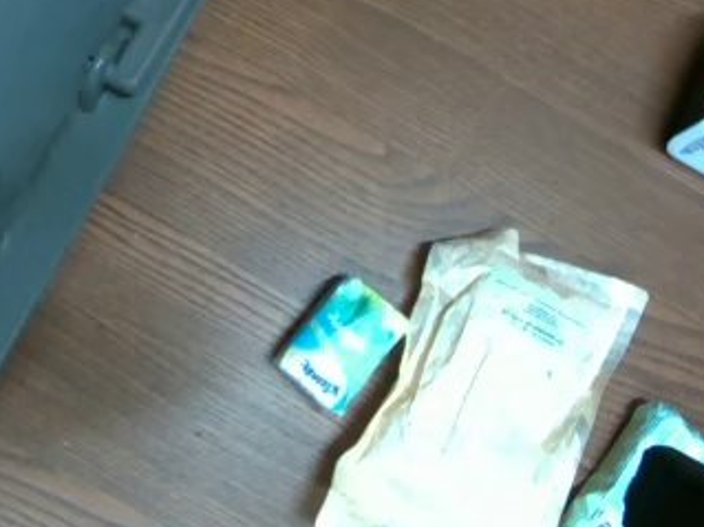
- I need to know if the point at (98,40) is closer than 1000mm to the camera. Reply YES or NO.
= YES.
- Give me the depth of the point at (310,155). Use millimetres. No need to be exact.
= 479
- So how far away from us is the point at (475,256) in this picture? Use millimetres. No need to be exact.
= 472
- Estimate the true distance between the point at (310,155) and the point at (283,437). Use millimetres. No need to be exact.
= 185
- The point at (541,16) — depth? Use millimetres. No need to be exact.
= 529
